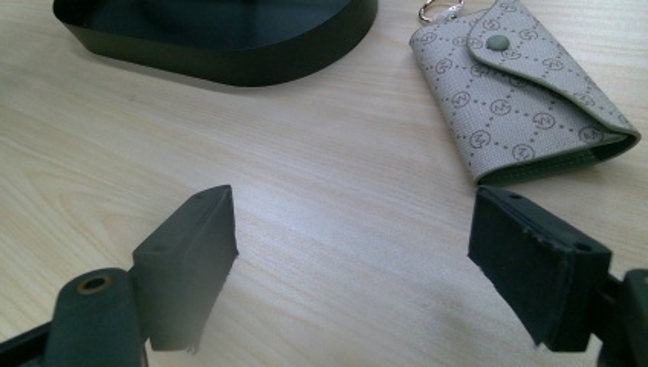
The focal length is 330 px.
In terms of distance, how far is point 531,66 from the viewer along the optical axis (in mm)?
150

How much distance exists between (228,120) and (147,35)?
146 mm

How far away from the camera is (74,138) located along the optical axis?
23.1 centimetres

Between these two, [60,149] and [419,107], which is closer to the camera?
[419,107]

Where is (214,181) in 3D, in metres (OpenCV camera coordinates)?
(-0.061, -0.001, 0.186)

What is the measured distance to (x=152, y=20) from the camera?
29.5 cm

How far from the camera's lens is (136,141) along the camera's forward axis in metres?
0.216

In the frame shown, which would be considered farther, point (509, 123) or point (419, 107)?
point (419, 107)

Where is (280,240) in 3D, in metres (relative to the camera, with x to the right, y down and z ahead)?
(-0.021, 0.028, 0.160)

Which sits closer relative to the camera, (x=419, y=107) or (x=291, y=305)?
(x=291, y=305)

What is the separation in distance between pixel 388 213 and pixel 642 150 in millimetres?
116

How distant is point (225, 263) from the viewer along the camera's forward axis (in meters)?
0.089

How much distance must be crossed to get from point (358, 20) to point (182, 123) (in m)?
0.132

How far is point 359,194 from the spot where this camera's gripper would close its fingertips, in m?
0.053

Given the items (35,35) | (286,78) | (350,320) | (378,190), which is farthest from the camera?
(35,35)

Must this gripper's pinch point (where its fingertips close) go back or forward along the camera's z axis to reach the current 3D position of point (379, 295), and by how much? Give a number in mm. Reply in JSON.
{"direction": "forward", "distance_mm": 26}

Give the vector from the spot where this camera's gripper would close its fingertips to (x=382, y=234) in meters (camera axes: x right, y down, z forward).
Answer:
(0.018, 0.017, 0.039)

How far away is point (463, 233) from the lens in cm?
14.4

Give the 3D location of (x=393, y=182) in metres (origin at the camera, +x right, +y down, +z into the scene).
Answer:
(0.035, 0.000, 0.164)

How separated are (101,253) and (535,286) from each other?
0.640 feet

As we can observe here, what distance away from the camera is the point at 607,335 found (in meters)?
0.063

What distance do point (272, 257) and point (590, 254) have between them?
121mm

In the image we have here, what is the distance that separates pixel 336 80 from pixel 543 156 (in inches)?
4.82

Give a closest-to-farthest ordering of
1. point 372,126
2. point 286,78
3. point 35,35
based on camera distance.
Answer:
1. point 372,126
2. point 286,78
3. point 35,35

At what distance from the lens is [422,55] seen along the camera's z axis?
0.185 metres

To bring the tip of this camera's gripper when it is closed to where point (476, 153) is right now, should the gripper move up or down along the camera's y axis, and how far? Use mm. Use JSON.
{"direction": "up", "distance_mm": 19}

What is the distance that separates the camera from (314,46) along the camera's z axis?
201 millimetres
